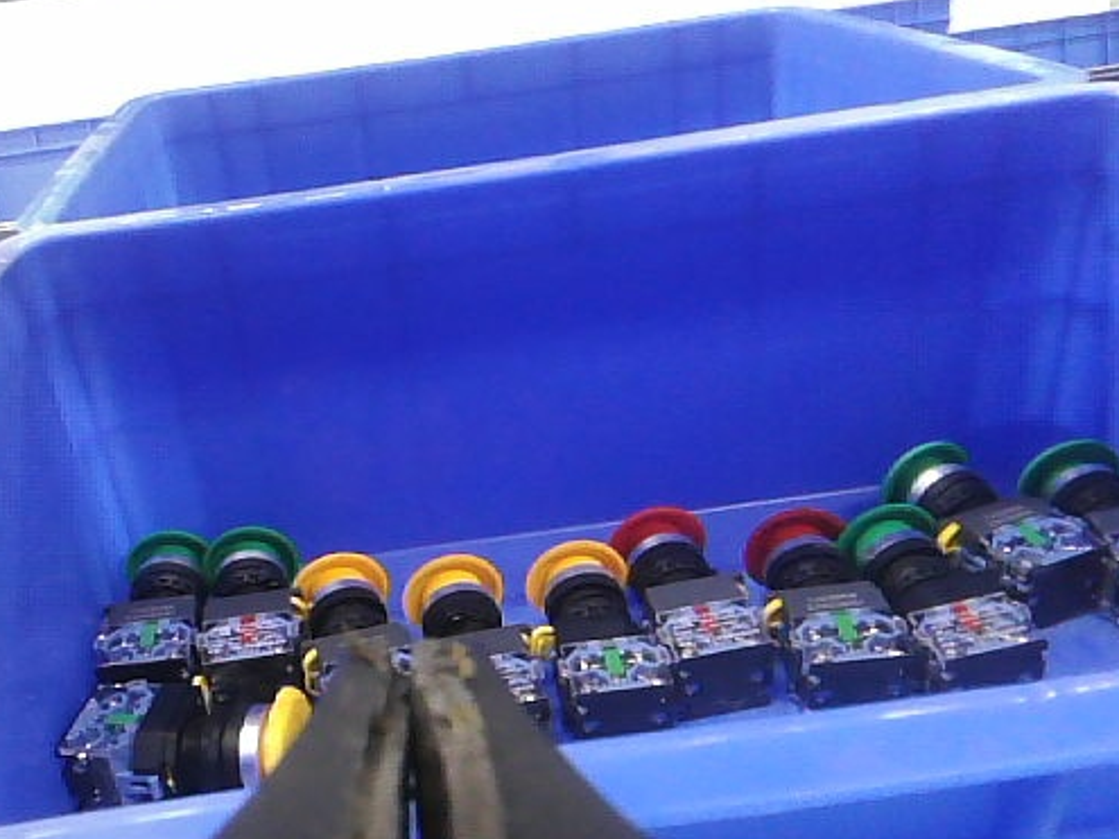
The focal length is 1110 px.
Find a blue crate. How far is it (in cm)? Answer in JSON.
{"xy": [383, 120], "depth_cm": 71.7}
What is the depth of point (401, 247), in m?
0.42
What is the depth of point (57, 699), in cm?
36.5
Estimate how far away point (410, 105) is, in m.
0.71
